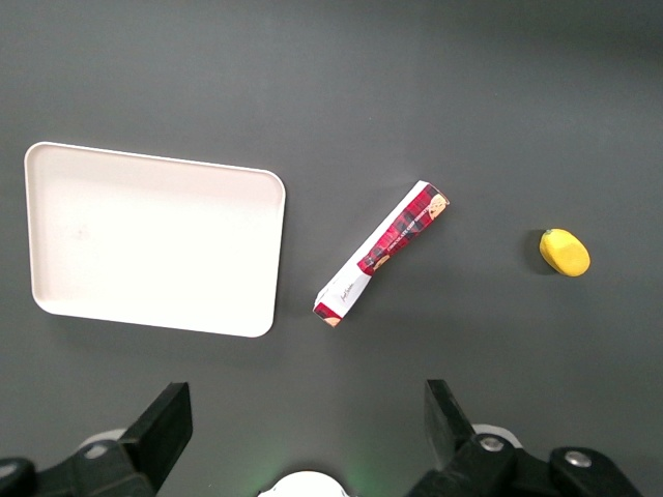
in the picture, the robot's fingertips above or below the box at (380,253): below
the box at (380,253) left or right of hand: right
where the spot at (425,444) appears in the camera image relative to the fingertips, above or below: below
